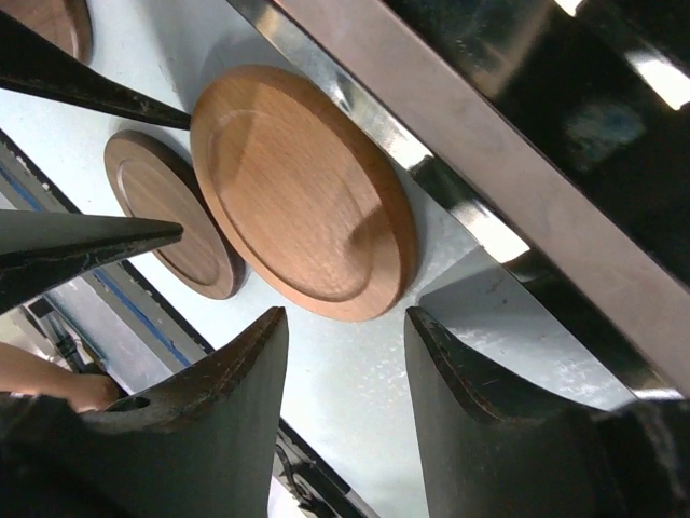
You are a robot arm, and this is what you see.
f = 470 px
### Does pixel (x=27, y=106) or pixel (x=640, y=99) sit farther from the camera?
pixel (x=27, y=106)

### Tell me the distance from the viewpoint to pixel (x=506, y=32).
around 82 millimeters

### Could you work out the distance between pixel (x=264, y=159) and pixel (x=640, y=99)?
around 98 millimeters

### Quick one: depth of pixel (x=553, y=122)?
around 86 millimeters

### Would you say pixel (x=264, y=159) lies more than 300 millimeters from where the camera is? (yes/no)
no

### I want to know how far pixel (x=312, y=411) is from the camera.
around 267 millimeters

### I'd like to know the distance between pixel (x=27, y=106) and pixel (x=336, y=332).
around 231 millimeters

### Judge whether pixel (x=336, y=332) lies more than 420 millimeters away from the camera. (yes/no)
no

